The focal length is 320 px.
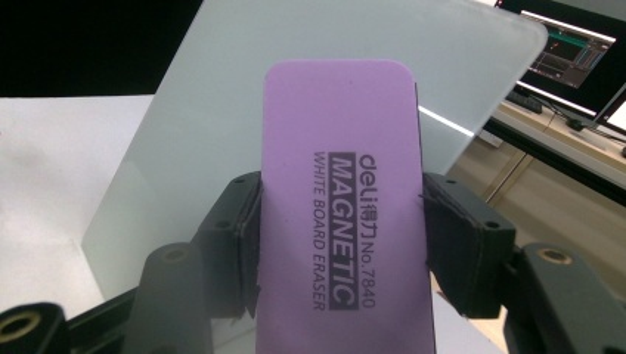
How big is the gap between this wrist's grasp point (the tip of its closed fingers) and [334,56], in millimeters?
95

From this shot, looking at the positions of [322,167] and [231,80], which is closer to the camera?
[322,167]

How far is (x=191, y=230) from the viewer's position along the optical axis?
0.692ft

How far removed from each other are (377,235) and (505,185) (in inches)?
58.56

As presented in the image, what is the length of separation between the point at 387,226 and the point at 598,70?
2015mm

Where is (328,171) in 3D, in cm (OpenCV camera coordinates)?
(0.4, -0.2, 8.4)

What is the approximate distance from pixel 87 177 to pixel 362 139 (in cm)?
38.0

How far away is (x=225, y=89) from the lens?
0.215 metres

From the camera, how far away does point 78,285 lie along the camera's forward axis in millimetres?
260

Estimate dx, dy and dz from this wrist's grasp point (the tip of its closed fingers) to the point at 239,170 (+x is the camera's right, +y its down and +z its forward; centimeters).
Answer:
(-5.3, -1.3, 8.4)

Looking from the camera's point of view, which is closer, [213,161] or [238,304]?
[238,304]

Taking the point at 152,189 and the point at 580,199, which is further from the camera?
the point at 580,199

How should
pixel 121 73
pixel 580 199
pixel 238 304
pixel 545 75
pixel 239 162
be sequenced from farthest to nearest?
1. pixel 545 75
2. pixel 580 199
3. pixel 121 73
4. pixel 239 162
5. pixel 238 304

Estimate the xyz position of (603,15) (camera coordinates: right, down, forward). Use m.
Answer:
(1.337, -0.746, 1.467)

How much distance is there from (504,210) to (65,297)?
1.506 meters

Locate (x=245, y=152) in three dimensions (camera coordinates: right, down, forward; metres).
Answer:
(-0.040, -0.015, 0.196)

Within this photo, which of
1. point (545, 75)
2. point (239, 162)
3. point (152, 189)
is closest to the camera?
point (239, 162)

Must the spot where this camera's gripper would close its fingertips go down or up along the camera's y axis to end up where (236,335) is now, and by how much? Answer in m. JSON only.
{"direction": "down", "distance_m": 0.081}

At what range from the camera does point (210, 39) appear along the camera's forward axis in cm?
23.3

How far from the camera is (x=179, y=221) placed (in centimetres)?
21.8

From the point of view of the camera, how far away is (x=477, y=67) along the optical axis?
0.133 metres

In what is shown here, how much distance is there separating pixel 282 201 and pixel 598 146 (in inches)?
63.92

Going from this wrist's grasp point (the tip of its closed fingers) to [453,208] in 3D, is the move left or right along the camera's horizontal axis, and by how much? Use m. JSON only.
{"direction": "right", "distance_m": 0.023}

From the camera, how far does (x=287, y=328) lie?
7.8cm

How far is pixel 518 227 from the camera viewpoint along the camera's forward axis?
1339 mm

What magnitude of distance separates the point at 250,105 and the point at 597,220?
1.481m

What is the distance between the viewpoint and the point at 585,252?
1219 millimetres
